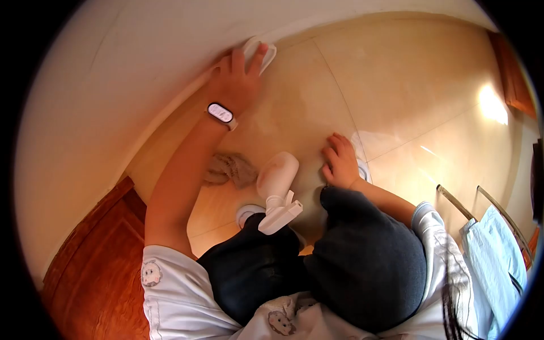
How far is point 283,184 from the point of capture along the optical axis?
34.7 centimetres

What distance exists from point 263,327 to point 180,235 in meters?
0.163

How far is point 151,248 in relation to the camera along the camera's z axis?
154 mm

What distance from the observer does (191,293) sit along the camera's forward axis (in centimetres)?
13.8

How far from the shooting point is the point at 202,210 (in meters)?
0.825

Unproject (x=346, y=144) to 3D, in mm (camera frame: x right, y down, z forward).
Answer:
(158, -88, 387)

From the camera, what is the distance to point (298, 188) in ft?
1.604

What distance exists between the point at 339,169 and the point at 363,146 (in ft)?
0.377

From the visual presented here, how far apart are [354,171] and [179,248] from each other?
387 mm

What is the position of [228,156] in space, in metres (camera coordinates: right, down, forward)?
(-0.131, -0.063, 0.422)

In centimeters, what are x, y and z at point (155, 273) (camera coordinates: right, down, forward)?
(-14.1, 10.5, 13.7)

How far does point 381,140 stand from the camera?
41.2 centimetres

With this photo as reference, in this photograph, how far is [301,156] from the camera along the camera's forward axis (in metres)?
0.452

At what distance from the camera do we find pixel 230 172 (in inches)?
16.44

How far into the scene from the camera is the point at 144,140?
0.316m
